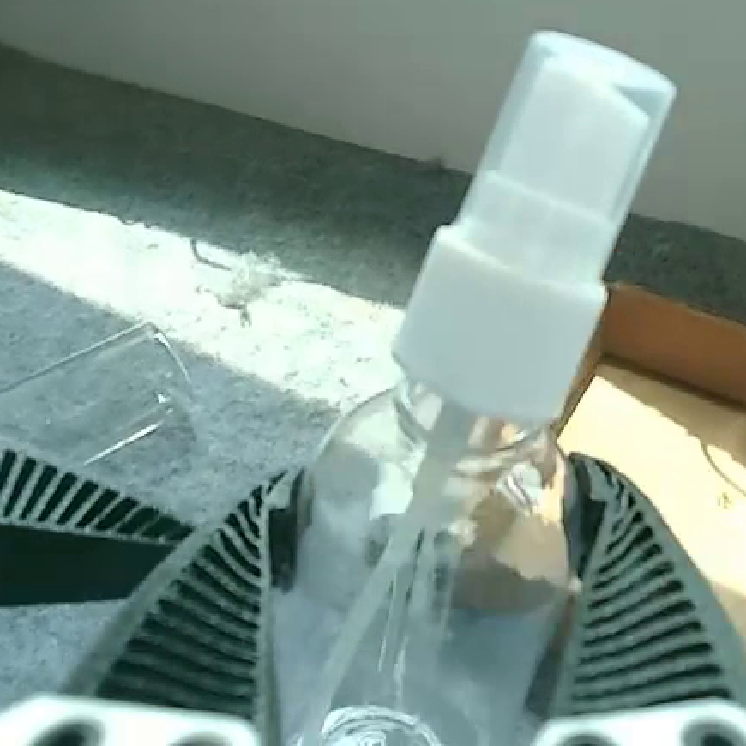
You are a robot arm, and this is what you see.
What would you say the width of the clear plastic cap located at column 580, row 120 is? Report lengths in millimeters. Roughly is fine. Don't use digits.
Twenty millimetres

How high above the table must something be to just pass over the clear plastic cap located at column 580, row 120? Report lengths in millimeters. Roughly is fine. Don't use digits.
Two hundred twenty-two millimetres

